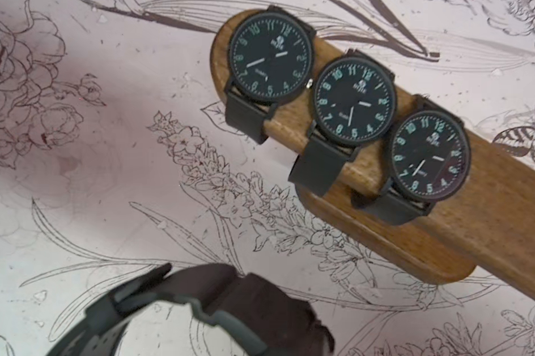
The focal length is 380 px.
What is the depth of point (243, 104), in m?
0.18
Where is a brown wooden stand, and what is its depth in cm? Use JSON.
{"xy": [512, 223], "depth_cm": 18.0}
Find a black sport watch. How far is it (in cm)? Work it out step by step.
Pixel: (270, 51)
Edge pixels: (228, 49), (298, 94)
Size in the image = √((298 - 228)² + (94 - 49)²) = 83 px
True size ≈ 3.8 cm
Depth = focal length · true size / size in the image = 380 · 3.8 / 83 = 17.4 cm
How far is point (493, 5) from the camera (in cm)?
33.5
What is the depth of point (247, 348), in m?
0.08
